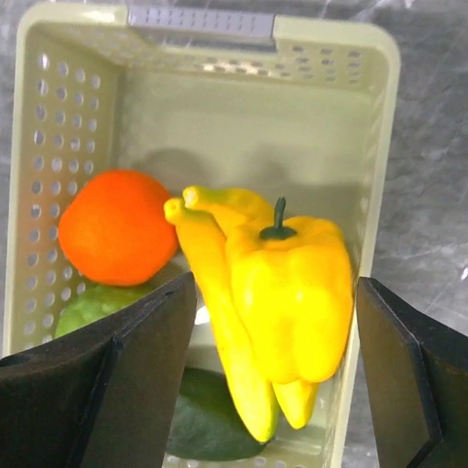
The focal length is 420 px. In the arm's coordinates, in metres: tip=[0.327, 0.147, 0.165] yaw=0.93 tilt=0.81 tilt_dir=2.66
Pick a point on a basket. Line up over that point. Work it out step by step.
Basket: pixel (211, 97)
Spot straight below the gripper: (300, 262)
Offset right in the picture ≈ -0.081 m
Offset up in the picture ≈ 0.103 m
Picture right, in the arm's axes = (cos(yaw), sin(yaw)) = (cos(0.93), sin(0.93)) = (0.598, 0.802)
Picture up, in the arm's axes = (-sin(yaw), cos(yaw)) = (-0.802, 0.598)
Move = offset right × picture right + offset up × picture up = -0.081 × (0.598, 0.802) + 0.103 × (-0.802, 0.598) = (-0.131, -0.003) m
New position = tip + move = (0.327, 0.147) + (-0.131, -0.003) = (0.196, 0.144) m
Length of the move = √((-0.131)² + (-0.003)²) = 0.131 m
Already lined up (within 0.02 m)? 0.131 ≥ 0.02, so no
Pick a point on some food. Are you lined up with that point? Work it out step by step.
Food: pixel (116, 234)
Spot straight below the gripper: (300, 262)
Offset right in the picture ≈ -0.118 m
Offset up in the picture ≈ 0.009 m
Picture right, in the arm's axes = (cos(yaw), sin(yaw)) = (cos(0.93), sin(0.93)) = (0.598, 0.802)
Picture up, in the arm's axes = (-sin(yaw), cos(yaw)) = (-0.802, 0.598)
Move = offset right × picture right + offset up × picture up = -0.118 × (0.598, 0.802) + 0.009 × (-0.802, 0.598) = (-0.078, -0.089) m
New position = tip + move = (0.327, 0.147) + (-0.078, -0.089) = (0.249, 0.058) m
Length of the move = √((-0.078)² + (-0.089)²) = 0.118 m
Lined up (within 0.02 m)? 0.118 ≥ 0.02, so no
